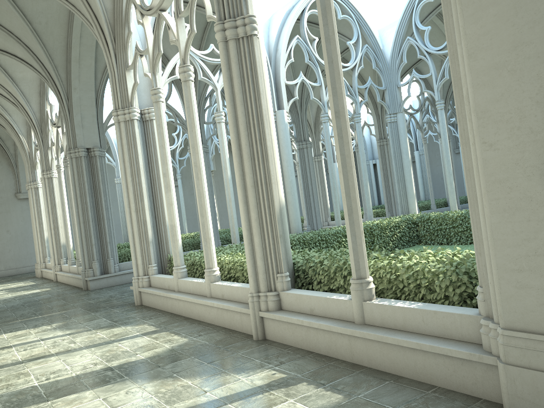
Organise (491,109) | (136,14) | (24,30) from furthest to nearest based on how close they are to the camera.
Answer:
(24,30)
(136,14)
(491,109)

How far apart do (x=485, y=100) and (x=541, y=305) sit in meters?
1.40

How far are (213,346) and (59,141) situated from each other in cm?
1246

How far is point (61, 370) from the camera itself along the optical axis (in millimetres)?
5747

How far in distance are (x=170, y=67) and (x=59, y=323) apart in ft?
19.1

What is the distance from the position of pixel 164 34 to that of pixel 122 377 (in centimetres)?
1198

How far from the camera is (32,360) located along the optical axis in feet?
20.8

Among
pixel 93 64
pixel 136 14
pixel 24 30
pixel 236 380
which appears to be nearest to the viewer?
pixel 236 380

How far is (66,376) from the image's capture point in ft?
17.9

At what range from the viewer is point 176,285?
8.49 m

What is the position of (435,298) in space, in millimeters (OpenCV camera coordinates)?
(1621, 936, 4674)

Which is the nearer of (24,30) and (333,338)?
(333,338)

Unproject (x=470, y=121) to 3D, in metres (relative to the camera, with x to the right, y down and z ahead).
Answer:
(1.44, -0.59, 3.41)

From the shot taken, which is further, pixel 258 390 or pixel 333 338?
pixel 333 338

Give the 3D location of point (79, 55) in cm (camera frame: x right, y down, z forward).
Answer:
(-536, -414, 1315)

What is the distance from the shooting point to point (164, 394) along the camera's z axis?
4.48 m

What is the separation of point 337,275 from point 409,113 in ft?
61.1

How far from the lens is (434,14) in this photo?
1455 centimetres

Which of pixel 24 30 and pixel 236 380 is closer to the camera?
pixel 236 380

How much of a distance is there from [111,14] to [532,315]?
30.7 ft

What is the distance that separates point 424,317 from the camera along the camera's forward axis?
161 inches

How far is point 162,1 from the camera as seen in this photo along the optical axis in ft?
25.9

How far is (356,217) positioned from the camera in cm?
474
